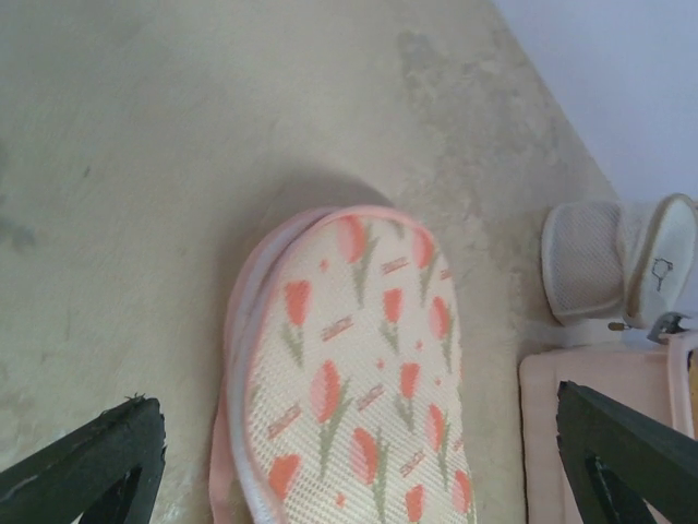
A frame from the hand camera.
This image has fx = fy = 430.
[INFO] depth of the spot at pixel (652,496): 65 millimeters
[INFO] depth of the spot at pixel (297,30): 274 millimeters
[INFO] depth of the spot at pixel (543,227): 529 millimeters
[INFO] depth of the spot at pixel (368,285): 246 millimeters
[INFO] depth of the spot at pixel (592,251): 473 millimeters
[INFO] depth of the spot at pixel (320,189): 275 millimeters
